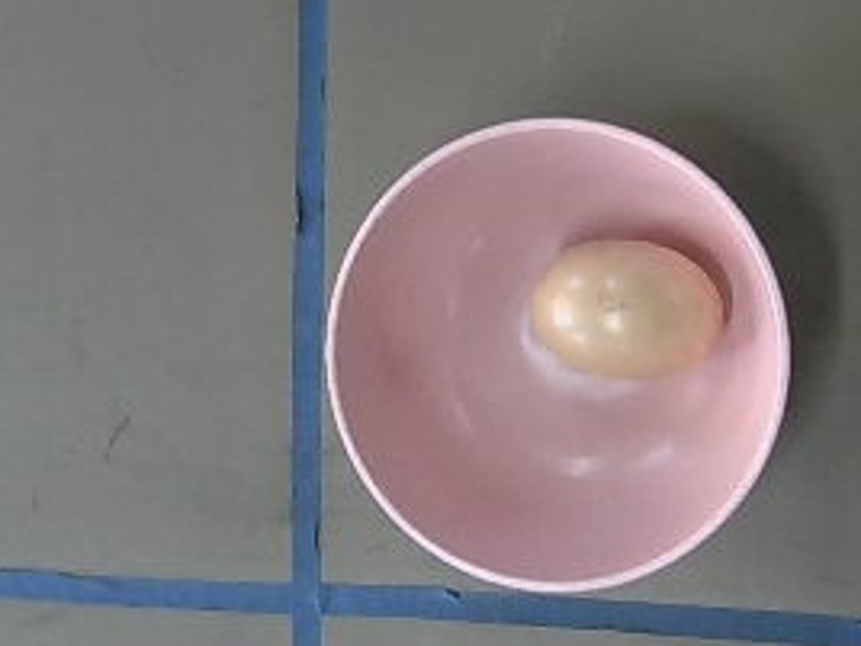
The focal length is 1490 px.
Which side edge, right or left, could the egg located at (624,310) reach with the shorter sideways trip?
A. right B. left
A

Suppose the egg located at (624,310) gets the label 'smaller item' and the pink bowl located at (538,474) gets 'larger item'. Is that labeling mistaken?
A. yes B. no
B

